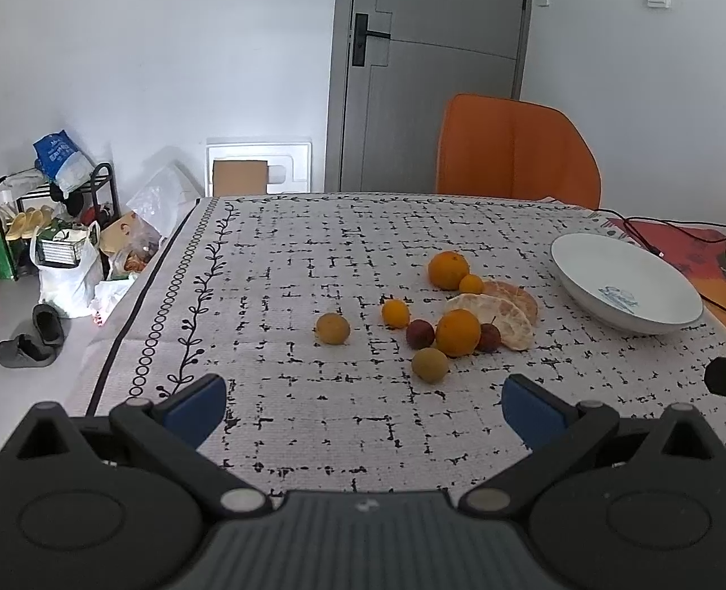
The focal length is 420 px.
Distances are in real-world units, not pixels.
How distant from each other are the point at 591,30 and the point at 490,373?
1513mm

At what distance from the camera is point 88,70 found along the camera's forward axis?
4.461ft

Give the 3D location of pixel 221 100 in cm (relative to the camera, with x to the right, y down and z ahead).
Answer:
(-60.4, -82.1, 157.4)

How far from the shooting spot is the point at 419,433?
27.2 cm

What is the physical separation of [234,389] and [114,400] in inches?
3.68

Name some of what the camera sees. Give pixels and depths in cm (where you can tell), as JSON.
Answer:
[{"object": "white plate", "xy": [585, 285]}, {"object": "orange chair", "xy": [517, 153], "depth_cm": 94.9}]

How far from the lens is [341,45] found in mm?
1516

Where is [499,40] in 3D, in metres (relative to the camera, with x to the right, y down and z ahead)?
(0.620, -1.151, 1.580)

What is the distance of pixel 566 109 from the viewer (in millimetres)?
1404

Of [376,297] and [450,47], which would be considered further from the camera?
[450,47]

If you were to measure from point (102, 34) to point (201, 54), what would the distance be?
49.3cm

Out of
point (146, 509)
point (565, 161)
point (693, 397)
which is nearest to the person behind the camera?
point (146, 509)

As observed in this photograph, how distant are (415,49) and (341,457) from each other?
1765 mm

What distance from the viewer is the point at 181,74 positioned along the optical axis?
1.48m

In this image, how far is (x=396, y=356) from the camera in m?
0.34

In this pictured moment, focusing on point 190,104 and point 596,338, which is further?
point 190,104

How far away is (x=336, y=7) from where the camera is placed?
1423mm

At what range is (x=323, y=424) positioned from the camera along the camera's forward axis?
0.894ft
